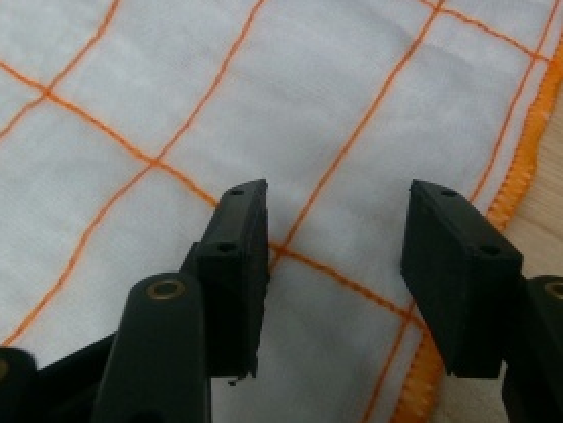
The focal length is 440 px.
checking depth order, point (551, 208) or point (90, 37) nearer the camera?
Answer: point (551, 208)
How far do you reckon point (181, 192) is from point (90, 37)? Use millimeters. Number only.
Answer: 72
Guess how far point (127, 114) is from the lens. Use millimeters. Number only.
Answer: 136
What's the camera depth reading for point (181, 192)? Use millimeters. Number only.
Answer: 124
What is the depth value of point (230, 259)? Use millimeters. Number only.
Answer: 72
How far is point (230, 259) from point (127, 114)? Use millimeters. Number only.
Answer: 84
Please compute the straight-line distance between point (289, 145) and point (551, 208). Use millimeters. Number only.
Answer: 73
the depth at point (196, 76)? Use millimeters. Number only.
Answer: 141
